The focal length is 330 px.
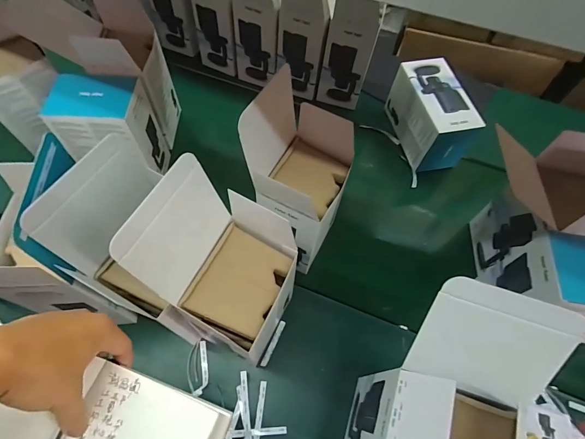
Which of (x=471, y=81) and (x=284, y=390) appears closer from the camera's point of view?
(x=284, y=390)

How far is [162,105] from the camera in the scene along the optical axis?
0.776m

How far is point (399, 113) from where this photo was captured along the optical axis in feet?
2.848

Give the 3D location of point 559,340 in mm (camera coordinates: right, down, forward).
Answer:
(269, 122, 332)

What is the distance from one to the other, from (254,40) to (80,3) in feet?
2.159

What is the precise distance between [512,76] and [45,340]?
127.4 centimetres

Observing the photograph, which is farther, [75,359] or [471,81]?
[471,81]

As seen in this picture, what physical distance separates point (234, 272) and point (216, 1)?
72.5cm

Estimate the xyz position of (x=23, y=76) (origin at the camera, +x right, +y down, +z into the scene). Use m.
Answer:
(-0.543, -0.290, 0.665)

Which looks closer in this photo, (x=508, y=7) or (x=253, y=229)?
(x=253, y=229)

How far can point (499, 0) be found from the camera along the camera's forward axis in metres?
0.970

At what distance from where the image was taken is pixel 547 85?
1.006 meters

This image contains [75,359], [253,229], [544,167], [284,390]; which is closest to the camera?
[75,359]

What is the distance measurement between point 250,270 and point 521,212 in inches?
19.96

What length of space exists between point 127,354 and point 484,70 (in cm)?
123.3

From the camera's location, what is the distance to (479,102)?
104.0 centimetres

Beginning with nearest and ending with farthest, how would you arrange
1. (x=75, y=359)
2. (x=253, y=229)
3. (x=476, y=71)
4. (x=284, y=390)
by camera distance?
1. (x=75, y=359)
2. (x=253, y=229)
3. (x=284, y=390)
4. (x=476, y=71)

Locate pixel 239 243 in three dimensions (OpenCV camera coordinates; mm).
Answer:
(-78, 36, 482)

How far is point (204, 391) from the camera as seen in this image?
0.580 m

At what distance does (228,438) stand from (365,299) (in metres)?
0.391

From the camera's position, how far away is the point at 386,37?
134.5cm

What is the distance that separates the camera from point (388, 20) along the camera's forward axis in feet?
4.183

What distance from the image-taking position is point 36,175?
35.4 centimetres
